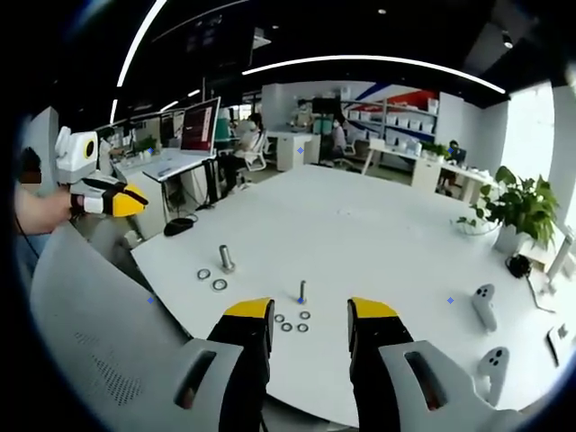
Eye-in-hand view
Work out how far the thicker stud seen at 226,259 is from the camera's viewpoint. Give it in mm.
376 mm

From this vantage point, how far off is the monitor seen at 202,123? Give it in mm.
675 mm

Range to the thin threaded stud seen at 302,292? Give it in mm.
317 mm

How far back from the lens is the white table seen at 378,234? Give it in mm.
552 mm

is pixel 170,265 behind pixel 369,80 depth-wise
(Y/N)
N

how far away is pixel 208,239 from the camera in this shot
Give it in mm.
492 mm

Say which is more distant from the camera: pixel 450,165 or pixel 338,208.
Pixel 450,165

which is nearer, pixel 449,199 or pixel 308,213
Pixel 308,213

